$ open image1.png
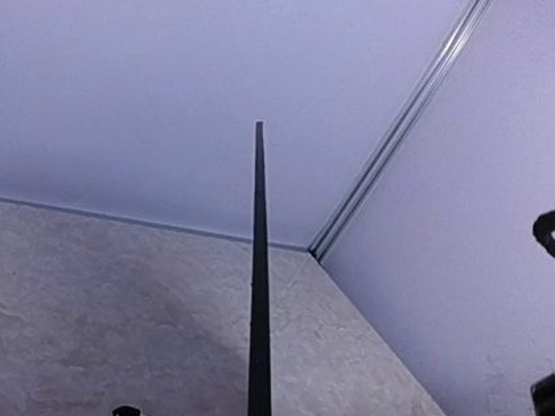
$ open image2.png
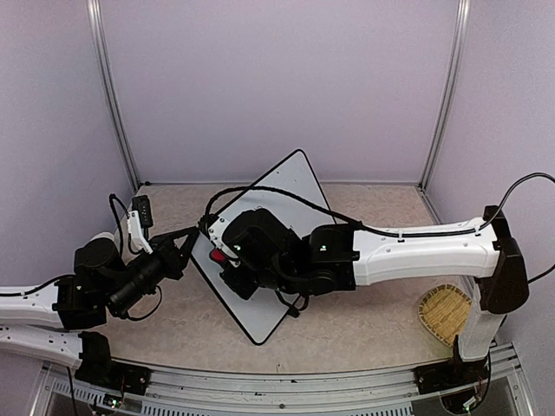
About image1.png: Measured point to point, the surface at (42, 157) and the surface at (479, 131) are 76.9 cm apart.
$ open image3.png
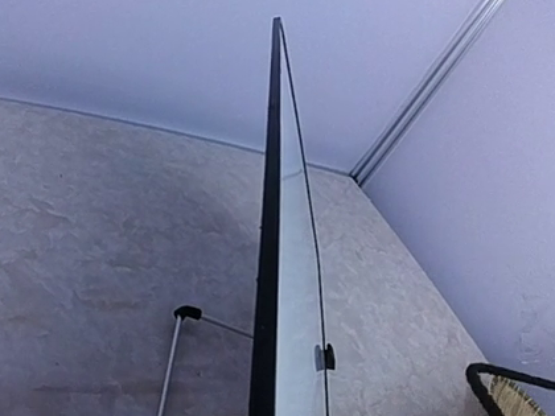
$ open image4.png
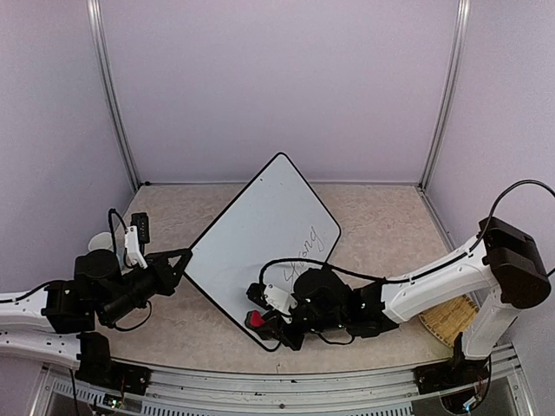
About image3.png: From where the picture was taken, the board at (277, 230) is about 14.8 cm away.
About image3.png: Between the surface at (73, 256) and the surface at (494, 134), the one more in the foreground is the surface at (73, 256).
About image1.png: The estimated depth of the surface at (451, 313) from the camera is 82.6 cm.
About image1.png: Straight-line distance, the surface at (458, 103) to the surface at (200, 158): 53.0 cm.
